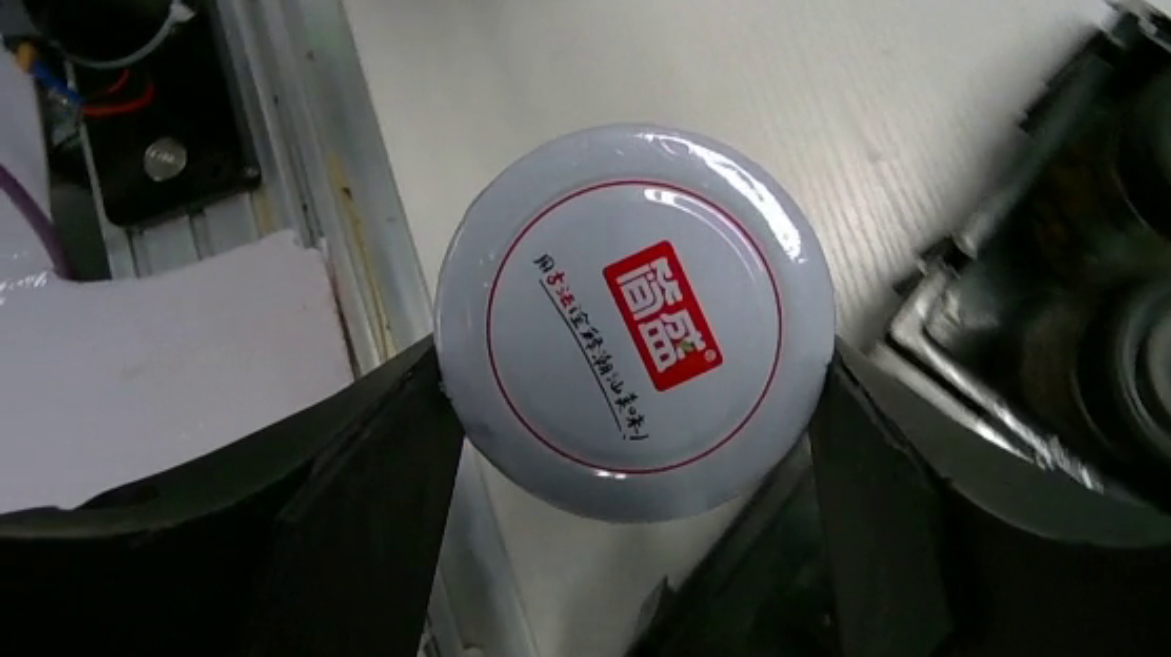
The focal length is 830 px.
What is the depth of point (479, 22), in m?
0.379
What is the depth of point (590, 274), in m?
0.123
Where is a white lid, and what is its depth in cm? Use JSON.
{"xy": [634, 321], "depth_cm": 12.4}
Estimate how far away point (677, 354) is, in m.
0.124
